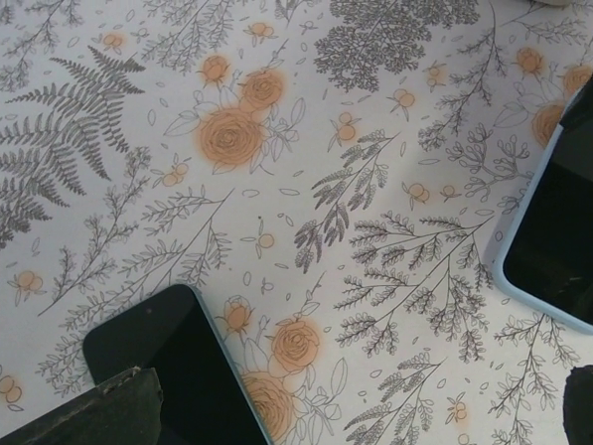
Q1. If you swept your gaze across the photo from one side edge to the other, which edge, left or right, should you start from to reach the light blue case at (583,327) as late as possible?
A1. Left

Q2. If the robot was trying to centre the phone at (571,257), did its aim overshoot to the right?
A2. No

